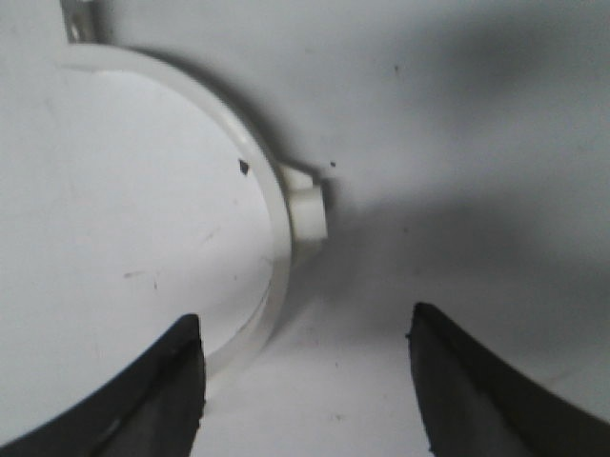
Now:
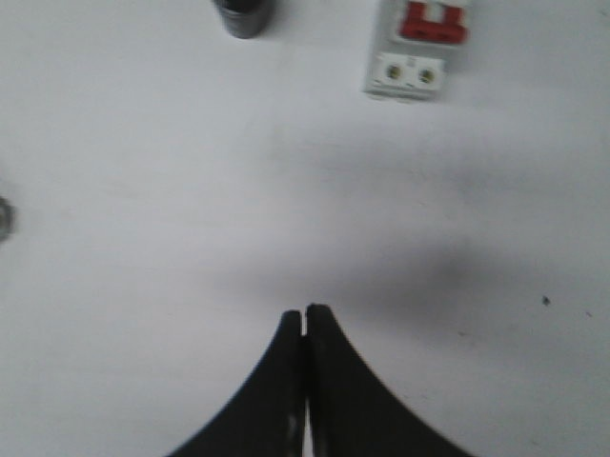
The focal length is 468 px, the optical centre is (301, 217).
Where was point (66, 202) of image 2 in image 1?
out of view
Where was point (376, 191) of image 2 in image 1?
out of view
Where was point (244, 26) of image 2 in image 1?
out of view
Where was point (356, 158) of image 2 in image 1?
out of view
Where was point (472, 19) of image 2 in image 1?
out of view
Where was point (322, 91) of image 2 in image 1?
out of view
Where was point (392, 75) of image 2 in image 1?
out of view
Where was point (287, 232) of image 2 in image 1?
out of view
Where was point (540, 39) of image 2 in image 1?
out of view
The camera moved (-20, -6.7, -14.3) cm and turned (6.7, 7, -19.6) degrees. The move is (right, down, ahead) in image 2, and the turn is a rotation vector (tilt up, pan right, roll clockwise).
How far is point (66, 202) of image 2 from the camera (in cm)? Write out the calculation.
In image 1: out of view, so can't triangulate
Estimated depth ≈ 29.6 cm
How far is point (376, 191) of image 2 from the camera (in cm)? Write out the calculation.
In image 1: out of view, so can't triangulate
Estimated depth ≈ 29.8 cm
